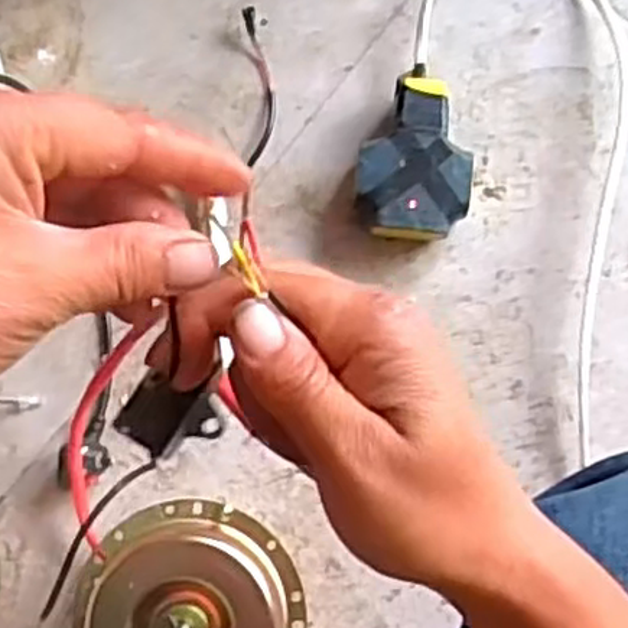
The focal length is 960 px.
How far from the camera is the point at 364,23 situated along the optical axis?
0.714 metres

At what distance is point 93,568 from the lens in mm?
617

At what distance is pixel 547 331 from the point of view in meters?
0.686

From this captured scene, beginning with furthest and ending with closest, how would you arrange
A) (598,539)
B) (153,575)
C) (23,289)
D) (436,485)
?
1. (153,575)
2. (598,539)
3. (436,485)
4. (23,289)

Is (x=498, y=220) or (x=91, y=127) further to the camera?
(x=498, y=220)

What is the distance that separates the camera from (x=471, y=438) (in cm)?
26.7

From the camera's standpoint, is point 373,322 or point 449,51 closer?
point 373,322

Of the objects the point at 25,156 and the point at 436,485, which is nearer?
the point at 25,156

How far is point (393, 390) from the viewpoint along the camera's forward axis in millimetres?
259

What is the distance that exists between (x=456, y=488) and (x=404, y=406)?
27 millimetres

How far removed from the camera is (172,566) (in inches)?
22.84

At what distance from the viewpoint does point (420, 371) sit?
0.262 metres

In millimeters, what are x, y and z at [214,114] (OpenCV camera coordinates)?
(-73, -145, 697)

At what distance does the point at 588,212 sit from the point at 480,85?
4.87 inches

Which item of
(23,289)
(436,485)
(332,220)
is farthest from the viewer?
(332,220)

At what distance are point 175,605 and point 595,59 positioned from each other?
1.623 ft

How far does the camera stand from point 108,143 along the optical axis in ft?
0.788

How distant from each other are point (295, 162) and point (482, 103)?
0.147 meters

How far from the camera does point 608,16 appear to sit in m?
0.702

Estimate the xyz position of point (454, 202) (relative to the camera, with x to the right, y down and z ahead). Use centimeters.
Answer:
(9.6, -7.7, 65.9)

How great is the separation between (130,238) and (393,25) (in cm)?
52.2

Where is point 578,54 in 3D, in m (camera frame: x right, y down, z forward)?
(0.200, -0.197, 0.723)

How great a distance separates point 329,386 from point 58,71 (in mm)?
524
